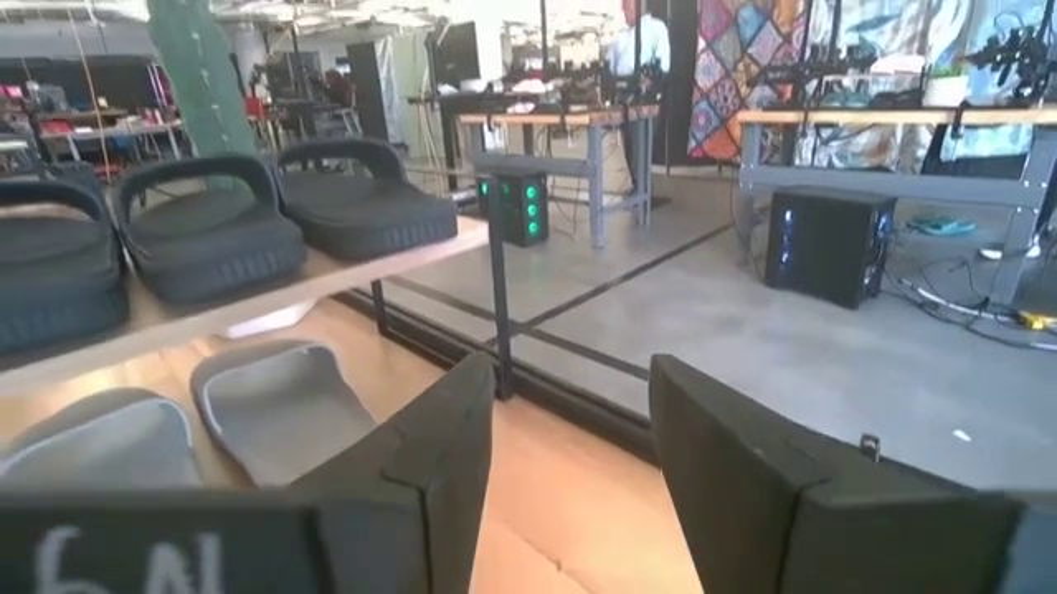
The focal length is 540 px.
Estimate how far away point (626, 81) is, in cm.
372.7
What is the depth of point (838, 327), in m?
2.292
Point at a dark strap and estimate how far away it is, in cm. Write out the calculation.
Position in the image: (369, 150)
Edge pixels: (288, 147), (402, 162)
Span in the image = √((402 - 288)² + (162 - 147)²) = 115 px
True span ≈ 8.6 cm
Depth = focal length × true span / span in the image = 540 × 8.6 / 115 = 40.4 cm
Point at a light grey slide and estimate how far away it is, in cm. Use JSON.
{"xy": [284, 413], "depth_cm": 41.1}
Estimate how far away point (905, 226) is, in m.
2.751
